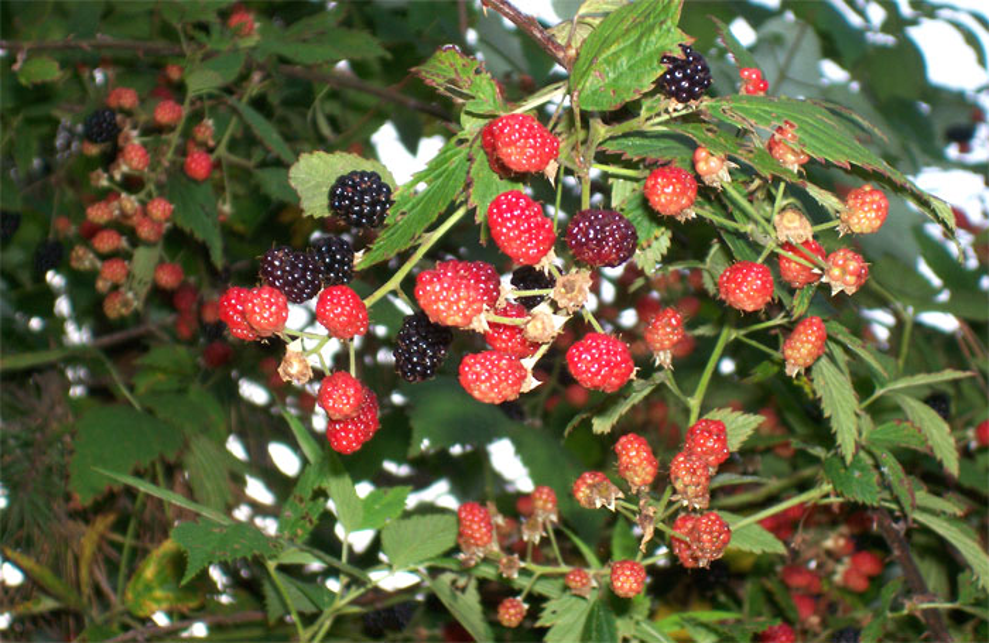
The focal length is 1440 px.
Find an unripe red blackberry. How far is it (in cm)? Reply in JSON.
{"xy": [601, 238], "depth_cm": 33.3}
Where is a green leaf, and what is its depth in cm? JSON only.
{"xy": [421, 202], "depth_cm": 34.0}
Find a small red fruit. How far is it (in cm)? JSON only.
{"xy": [492, 376], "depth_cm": 33.0}
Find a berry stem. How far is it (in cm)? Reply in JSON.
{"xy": [416, 256], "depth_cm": 34.4}
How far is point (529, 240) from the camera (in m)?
0.33
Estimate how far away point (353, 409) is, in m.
0.35
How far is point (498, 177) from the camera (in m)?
0.35
